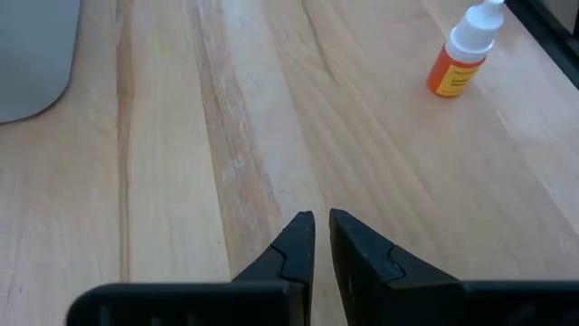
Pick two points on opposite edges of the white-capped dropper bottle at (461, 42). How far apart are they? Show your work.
True span ≈ 1.7 cm
Edges: (449, 35), (485, 56)
Apparent span = sqrt((485 - 449)^2 + (56 - 35)^2) = 42 px
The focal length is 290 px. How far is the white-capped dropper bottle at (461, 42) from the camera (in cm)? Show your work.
Depth = focal length * true span / apparent span = 290 * 1.7 / 42 = 11.7 cm
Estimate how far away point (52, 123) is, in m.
0.15
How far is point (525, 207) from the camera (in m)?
0.12
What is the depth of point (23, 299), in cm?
11.8
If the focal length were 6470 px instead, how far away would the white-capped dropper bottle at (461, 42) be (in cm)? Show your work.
Depth = focal length * true span / apparent span = 6470 * 1.7 / 42 = 261.9 cm
